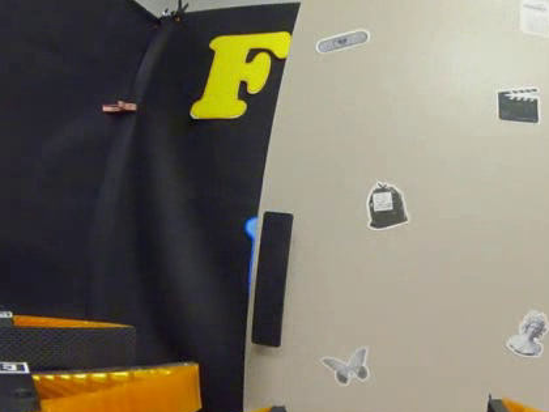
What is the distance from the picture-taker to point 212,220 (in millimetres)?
1090

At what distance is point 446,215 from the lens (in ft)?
1.300

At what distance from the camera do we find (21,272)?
0.985m

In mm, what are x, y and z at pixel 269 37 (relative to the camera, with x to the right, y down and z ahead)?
(-38, -567, 1164)

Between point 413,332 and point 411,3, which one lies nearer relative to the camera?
point 413,332

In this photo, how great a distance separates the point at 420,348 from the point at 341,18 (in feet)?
1.555

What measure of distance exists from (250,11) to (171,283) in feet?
3.151

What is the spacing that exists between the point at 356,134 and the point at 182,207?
0.761 metres

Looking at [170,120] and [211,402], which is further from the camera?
[170,120]

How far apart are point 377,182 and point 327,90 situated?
0.150 metres

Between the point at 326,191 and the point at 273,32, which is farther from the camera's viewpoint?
the point at 273,32

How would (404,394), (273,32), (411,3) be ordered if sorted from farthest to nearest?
(273,32) → (411,3) → (404,394)

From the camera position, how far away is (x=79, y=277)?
3.672 feet

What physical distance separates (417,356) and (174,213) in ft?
2.866

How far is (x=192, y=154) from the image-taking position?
1162 millimetres

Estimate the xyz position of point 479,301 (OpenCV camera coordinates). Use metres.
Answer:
(0.197, 0.108, 0.364)

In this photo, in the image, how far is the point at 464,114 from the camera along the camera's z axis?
40.4 cm

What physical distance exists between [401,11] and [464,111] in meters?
0.188

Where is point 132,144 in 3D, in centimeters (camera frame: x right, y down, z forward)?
(-45.0, -21.3, 124.7)

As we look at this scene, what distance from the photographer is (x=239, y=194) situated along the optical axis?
107.4cm

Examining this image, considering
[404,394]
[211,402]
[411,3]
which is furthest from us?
[211,402]

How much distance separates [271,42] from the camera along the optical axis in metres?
1.156

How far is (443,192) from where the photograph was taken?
40.2 centimetres
